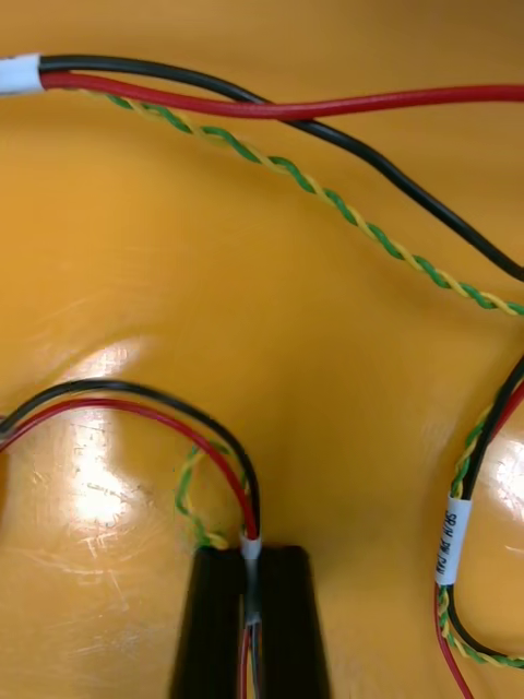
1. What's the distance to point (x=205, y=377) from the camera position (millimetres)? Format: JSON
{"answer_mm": 84}
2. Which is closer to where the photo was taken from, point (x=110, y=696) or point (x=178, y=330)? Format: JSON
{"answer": "point (x=178, y=330)"}
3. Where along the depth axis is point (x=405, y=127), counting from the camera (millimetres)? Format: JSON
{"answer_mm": 68}
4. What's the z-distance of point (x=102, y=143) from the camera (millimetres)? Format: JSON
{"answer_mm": 71}
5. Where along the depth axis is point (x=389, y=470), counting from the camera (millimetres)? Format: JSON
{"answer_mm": 90}
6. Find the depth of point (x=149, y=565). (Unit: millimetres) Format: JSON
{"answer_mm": 100}
